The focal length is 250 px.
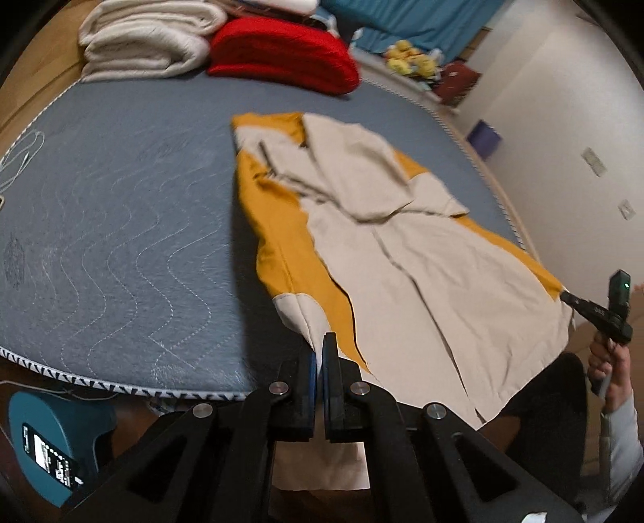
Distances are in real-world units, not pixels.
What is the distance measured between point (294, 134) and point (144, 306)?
476 mm

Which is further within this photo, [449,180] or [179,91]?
[449,180]

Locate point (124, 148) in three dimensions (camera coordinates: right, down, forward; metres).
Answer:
(-0.408, -0.261, 0.349)

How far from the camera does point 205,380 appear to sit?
0.255 meters

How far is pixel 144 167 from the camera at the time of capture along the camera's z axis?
1.145 ft

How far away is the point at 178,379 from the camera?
0.242 m

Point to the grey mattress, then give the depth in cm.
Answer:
(121, 209), 29.9 cm

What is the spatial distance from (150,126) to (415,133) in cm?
100.8

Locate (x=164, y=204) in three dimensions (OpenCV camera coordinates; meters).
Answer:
(-0.253, -0.112, 0.337)

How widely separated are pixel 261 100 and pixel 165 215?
0.516 metres

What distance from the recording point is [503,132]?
1.153m

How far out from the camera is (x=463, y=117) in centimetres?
127.7

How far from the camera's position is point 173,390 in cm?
23.3

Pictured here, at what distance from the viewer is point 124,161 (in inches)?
13.20

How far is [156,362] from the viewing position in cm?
23.9

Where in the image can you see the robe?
(403,258)

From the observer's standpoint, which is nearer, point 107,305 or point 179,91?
point 107,305

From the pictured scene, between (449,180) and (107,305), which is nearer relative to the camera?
(107,305)

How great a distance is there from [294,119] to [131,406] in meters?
0.663
